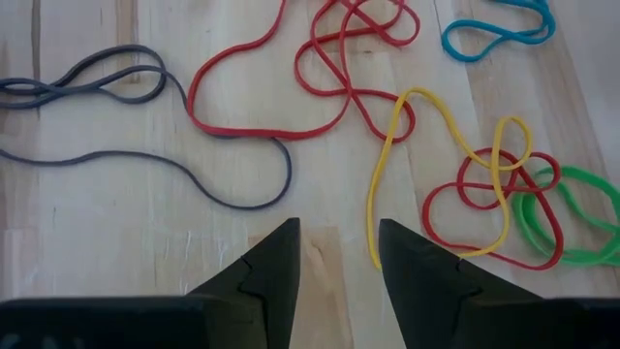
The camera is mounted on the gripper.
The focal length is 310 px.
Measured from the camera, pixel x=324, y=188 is 16 centimetres away.
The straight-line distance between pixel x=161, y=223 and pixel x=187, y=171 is 3 centimetres.
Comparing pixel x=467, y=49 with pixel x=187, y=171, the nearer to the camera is pixel x=187, y=171.
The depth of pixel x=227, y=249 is 14 centimetres.
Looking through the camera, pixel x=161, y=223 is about 14 centimetres away.
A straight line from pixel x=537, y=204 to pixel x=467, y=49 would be 10 centimetres long.
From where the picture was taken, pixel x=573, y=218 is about 17 centimetres away.
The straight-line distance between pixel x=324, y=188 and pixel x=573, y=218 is 14 centimetres.
